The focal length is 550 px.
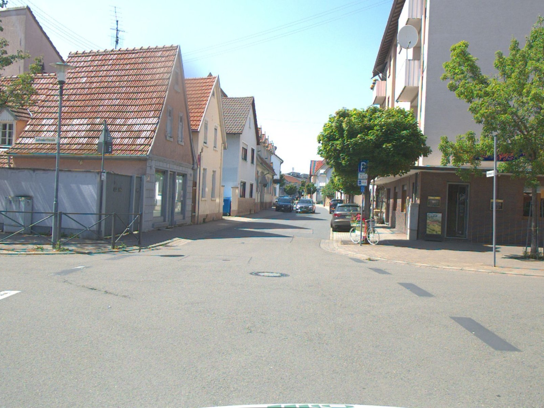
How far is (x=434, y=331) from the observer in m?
6.47

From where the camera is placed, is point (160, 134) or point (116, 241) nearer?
point (116, 241)

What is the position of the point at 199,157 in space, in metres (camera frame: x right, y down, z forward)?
(-3.66, -2.22, 27.69)

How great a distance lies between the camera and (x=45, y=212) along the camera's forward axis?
17.4 m

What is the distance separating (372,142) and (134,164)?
9010mm

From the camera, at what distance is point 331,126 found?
21.4m

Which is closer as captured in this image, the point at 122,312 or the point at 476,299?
the point at 122,312

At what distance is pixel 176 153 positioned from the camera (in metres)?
24.4

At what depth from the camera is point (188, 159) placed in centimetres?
2653

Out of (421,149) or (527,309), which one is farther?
(421,149)

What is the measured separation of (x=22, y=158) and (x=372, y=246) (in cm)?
1466

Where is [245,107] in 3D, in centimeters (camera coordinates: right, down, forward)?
(-208, -723, 4333)

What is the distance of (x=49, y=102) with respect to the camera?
24402mm

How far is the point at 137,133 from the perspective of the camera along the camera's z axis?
21.6m

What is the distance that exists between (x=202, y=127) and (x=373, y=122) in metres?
11.4

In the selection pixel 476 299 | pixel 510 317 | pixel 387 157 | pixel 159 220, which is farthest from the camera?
pixel 159 220

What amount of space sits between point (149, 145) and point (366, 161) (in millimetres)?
8207

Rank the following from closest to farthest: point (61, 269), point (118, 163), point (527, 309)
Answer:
point (527, 309) → point (61, 269) → point (118, 163)

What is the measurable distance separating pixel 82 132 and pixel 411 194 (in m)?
14.8

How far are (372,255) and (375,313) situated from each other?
10206mm

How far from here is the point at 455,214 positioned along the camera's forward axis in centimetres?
2488

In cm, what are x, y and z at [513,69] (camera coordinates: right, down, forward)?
(773, -411, 1741)

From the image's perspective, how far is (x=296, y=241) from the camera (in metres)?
21.4
